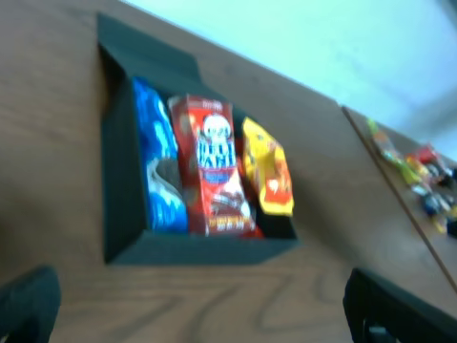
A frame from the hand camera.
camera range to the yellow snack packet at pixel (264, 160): 37 cm
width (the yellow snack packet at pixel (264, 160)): 5 cm
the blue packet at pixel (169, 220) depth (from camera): 26 cm
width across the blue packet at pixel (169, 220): 3 cm
